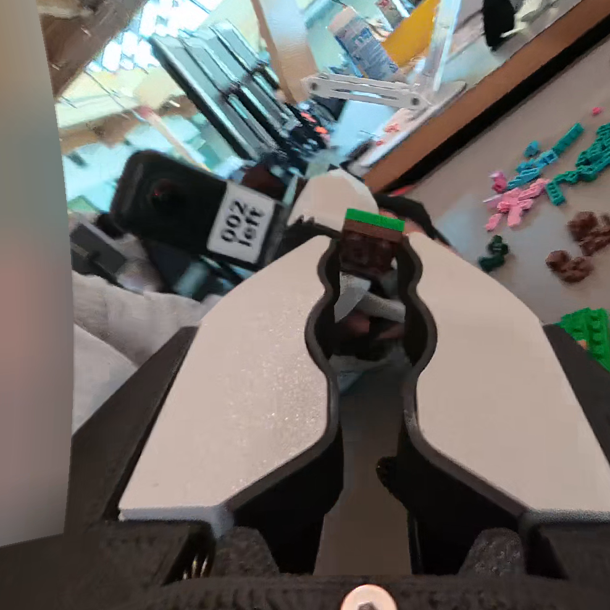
1. Tell me the distance from the viewpoint to the small brick assembly at [372, 244]. No need to be exact. Reply in plain English.
Looks like 13 centimetres.
2. Tell me the distance from the viewpoint to the surface at [303, 360]. No need to be exact. Reply in plain English.
Looks like 9 centimetres.
3. Tell me the distance from the viewpoint to the surface at [607, 31]. No need to be exact. Reply in plain English.
Looks like 53 centimetres.
4. Tell me the distance from the viewpoint to the surface at [324, 284]. No need to be exact. Reply in plain English.
Looks like 11 centimetres.
5. Tell me the distance from the viewpoint to the surface at [188, 57]. No need to be exact. Reply in plain English.
Looks like 109 centimetres.
6. Tell me the distance from the viewpoint to the surface at [306, 399]. No need to be exact. Reply in plain English.
Looks like 8 centimetres.
7. What is the distance between the surface at [554, 496] and the small brick assembly at [372, 244], measured point to point? No need to be exact. Reply in plain English.
roughly 8 centimetres
8. depth check: the surface at [302, 252] vs the surface at [554, 496], which is farther
Reply in plain English.
The surface at [302, 252], I'd say.
